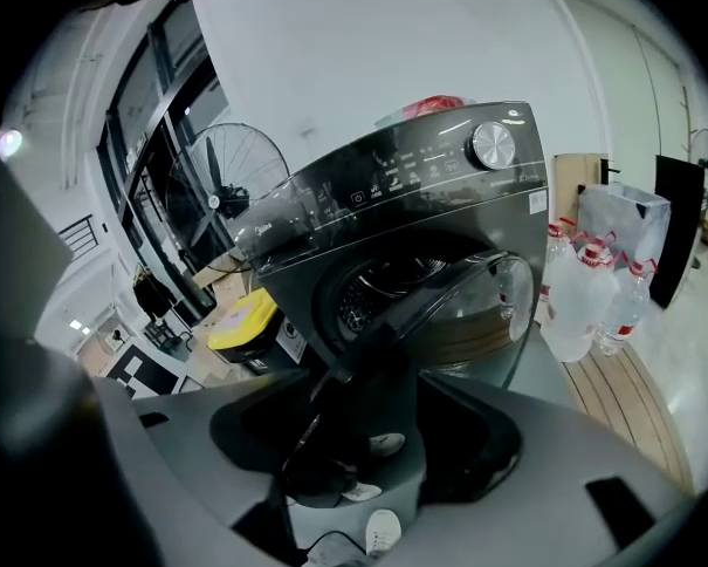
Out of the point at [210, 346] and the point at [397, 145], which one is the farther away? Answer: The point at [210, 346], it's more distant.
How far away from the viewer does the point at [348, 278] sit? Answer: Roughly 328 millimeters from the viewpoint.
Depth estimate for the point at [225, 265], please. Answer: The point at [225, 265] sits about 1120 millimeters away.
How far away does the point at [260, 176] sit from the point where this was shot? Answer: The camera is 738 millimeters from the point at [260, 176].
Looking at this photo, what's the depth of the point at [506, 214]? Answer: Approximately 202 millimeters.
